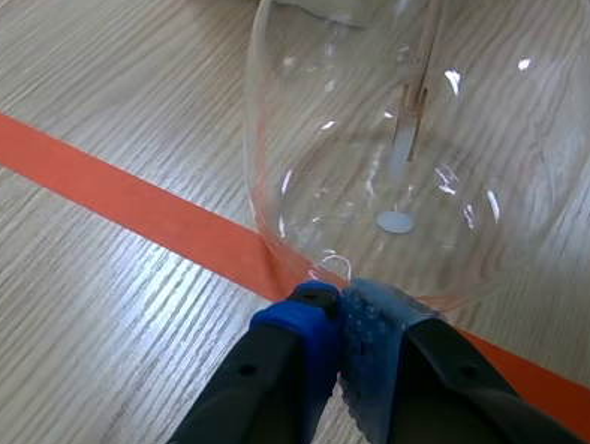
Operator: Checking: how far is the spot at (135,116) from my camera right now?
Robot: 9.1 in.
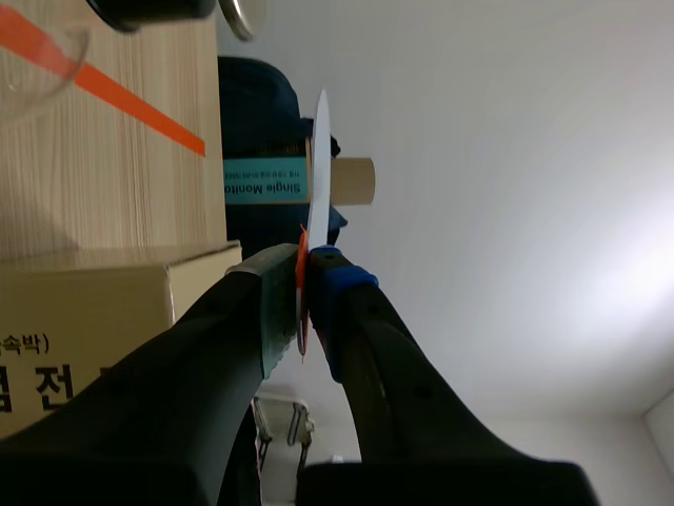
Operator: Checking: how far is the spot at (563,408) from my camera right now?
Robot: 90.2 in.
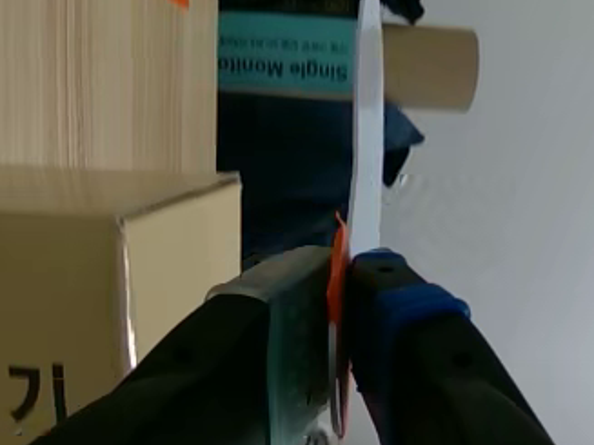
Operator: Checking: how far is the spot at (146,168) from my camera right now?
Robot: 18.0 in.
